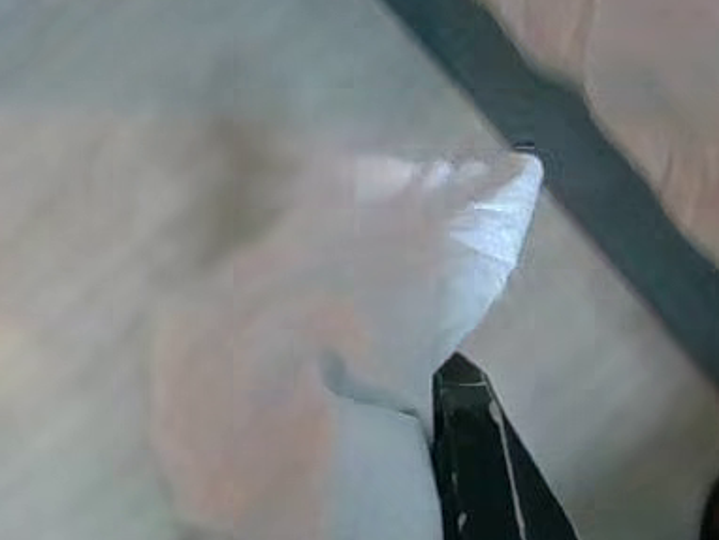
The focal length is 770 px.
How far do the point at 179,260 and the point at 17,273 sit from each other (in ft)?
0.49

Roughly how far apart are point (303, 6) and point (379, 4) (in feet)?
0.23

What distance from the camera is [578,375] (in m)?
0.67

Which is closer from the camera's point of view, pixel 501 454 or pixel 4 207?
pixel 501 454

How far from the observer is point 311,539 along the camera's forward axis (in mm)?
64

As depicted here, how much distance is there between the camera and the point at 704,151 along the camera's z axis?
40.8 centimetres

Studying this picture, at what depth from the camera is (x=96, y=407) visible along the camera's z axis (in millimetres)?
670

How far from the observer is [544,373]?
0.67 m

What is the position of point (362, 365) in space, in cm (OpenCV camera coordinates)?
(0.0, 0.9, 7.5)

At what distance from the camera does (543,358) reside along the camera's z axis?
0.67m

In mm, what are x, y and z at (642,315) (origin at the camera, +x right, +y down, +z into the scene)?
(252, 40, 675)

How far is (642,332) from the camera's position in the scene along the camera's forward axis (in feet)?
2.21

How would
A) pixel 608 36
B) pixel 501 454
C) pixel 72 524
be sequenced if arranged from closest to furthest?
1. pixel 501 454
2. pixel 608 36
3. pixel 72 524

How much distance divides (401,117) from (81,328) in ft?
1.13

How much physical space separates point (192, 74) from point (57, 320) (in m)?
0.26

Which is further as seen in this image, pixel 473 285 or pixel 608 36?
pixel 608 36

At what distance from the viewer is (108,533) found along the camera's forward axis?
0.66m
